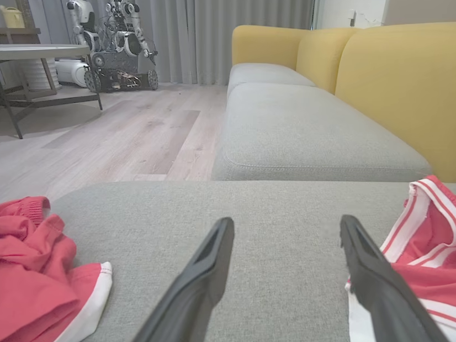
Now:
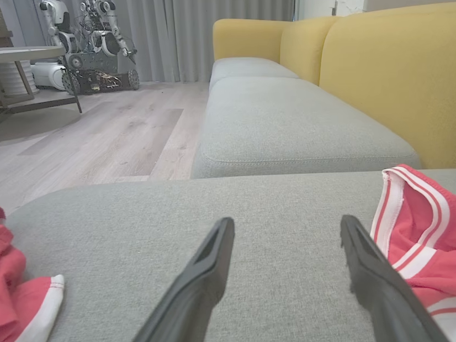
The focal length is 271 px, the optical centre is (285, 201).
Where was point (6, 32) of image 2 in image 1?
[34, 29]
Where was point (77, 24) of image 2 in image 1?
[101, 23]
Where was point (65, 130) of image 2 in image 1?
[86, 126]
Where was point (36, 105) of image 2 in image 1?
[59, 101]
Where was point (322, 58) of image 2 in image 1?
[339, 68]
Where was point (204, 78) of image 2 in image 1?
[221, 81]
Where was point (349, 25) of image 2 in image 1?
[368, 38]
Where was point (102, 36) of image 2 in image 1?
[125, 36]
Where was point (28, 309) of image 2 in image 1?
[83, 291]
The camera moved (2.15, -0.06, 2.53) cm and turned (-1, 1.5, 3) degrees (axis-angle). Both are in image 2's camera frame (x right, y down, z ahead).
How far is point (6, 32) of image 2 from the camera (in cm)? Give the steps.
Same point in image 1: (34, 29)
Lens distortion: too large to triangulate
Depth by eye ≈ 208.9 cm
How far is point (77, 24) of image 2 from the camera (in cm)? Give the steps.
Same point in image 1: (101, 23)
Lens distortion: too large to triangulate
Depth by eye ≈ 269.4 cm
